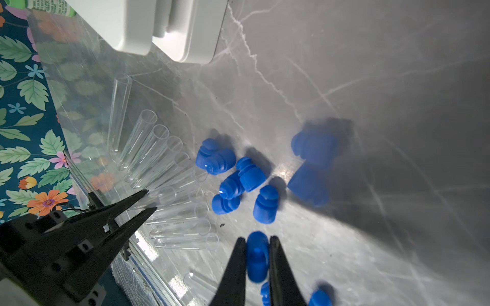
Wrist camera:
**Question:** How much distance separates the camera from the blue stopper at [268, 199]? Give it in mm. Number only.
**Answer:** 110

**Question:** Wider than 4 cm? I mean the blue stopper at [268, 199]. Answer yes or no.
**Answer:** no

